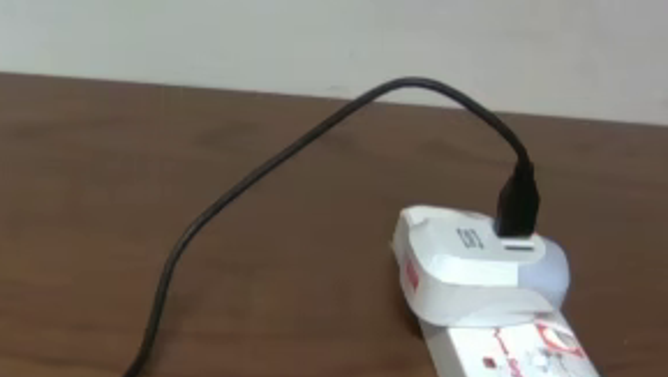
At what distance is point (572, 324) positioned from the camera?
409 millimetres

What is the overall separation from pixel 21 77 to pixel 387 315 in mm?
360

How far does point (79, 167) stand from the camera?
46.0 cm

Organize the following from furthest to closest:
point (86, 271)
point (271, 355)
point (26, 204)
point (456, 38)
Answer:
point (456, 38)
point (26, 204)
point (86, 271)
point (271, 355)

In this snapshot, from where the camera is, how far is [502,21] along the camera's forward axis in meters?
0.61

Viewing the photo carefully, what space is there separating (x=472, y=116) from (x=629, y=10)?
13.7 cm

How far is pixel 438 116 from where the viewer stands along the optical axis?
2.012ft

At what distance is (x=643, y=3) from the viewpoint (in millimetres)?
622

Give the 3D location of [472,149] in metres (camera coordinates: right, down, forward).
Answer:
(0.095, -0.028, 0.572)

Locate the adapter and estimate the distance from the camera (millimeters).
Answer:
[484,257], 354 millimeters

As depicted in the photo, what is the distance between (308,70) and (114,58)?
0.16 metres

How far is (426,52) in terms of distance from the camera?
61.7 cm

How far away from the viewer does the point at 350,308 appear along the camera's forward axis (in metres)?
0.39

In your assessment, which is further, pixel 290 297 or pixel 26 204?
pixel 26 204

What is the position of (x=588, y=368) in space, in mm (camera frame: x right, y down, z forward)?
(101, 74, 334)

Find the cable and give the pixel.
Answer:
[139, 373]

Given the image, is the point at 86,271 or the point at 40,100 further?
the point at 40,100

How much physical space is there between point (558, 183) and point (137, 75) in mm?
321

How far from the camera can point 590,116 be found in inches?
26.03
